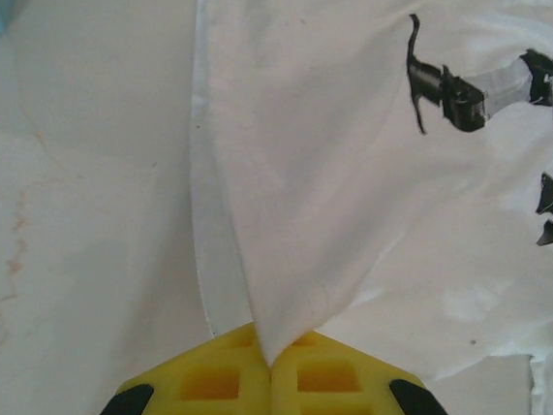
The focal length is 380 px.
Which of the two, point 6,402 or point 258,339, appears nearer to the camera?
point 258,339

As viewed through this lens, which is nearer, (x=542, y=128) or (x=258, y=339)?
(x=258, y=339)

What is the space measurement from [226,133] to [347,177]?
9.8cm

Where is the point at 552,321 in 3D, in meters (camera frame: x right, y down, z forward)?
(0.261, 0.108, 0.366)

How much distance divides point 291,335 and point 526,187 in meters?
0.384

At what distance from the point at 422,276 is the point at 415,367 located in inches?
2.67

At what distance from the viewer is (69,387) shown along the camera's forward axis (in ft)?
0.650

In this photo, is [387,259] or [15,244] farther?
[387,259]

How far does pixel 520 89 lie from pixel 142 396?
46.0 centimetres

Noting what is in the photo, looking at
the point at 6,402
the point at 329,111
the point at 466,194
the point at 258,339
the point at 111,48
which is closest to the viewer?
the point at 258,339

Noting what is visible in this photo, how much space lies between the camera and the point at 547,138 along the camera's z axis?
405mm

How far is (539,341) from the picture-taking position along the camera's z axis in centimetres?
35.5

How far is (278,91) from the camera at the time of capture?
0.273 metres

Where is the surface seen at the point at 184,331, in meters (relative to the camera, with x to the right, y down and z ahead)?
(-0.055, 0.074, 0.226)

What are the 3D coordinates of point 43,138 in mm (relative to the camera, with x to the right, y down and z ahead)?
(-130, -39, 207)

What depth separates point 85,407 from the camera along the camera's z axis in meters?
0.200

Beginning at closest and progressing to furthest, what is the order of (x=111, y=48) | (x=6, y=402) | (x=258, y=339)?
(x=258, y=339) → (x=6, y=402) → (x=111, y=48)

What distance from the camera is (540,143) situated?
0.399 m

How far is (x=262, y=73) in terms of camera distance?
0.269m

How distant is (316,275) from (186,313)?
90mm

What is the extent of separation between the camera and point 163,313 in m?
0.222

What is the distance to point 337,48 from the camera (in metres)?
0.302
